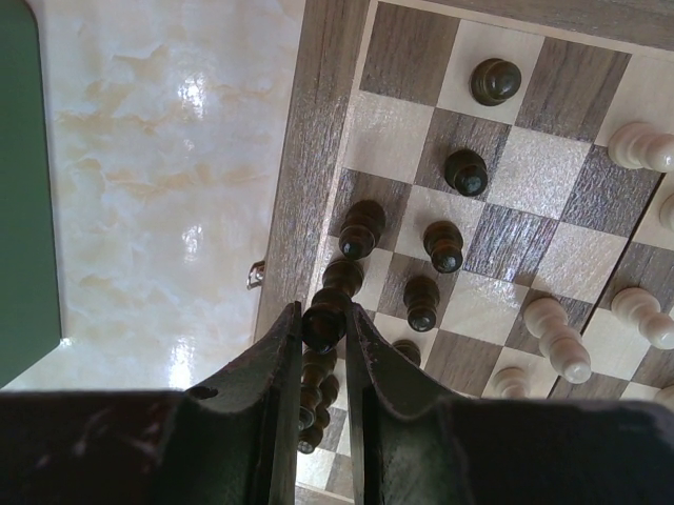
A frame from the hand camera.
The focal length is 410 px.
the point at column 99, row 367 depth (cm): 26.7
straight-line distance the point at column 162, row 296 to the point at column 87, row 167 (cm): 8.0
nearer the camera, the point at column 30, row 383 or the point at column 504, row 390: point at column 504, row 390
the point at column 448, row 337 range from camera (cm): 18.9
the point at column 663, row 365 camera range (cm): 17.8
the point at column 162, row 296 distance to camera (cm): 23.8
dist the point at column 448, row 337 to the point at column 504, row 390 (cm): 3.4
